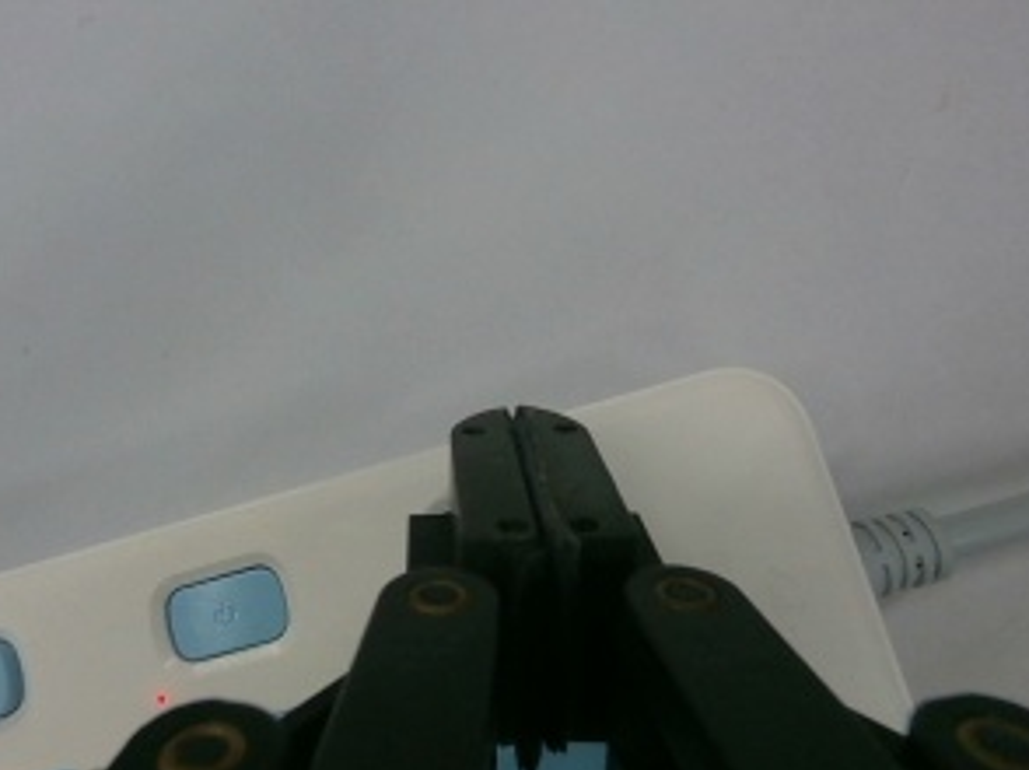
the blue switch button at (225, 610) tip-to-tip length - 1.8 cm.
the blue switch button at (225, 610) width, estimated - 1.1 cm.
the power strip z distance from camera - 11.5 cm.
